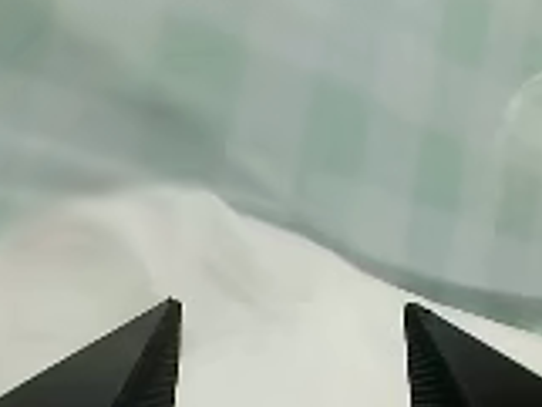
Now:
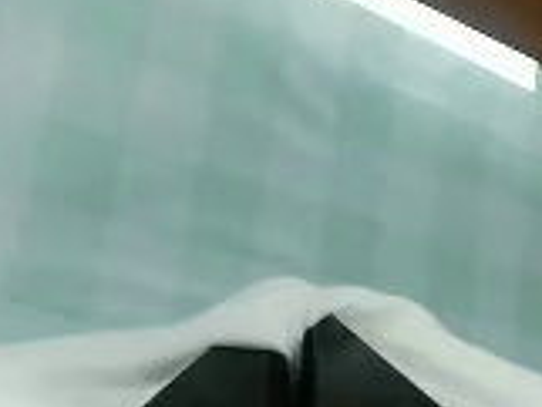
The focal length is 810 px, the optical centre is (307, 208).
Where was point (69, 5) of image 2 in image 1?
out of view
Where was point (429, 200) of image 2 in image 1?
[420, 63]
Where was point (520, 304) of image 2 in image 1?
[501, 193]
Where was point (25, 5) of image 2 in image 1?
out of view
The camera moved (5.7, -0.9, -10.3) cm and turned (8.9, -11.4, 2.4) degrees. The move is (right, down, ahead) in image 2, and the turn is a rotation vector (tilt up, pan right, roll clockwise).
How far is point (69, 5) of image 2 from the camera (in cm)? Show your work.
In image 1: out of view, so can't triangulate
Estimated depth ≈ 37.7 cm
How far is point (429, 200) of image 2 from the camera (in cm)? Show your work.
In image 1: (420, 63)
Lens distortion: small
With the camera's turn undone = (420, 63) rotated by (-8.9, 11.4, -2.4) degrees = (584, 179)
Disparity in x = 584 − 429 = 155 px
Pixels from centre = 584 − 307 = 277 px
Depth = (focal length × move right − pixels from centre × move ahead) ÷ disparity = (810 × 5.7 − 277 × (-10.3)) ÷ 155 = (4617 − (-2853.1)) ÷ 155 = 7470.1 ÷ 155 = 48.2 cm
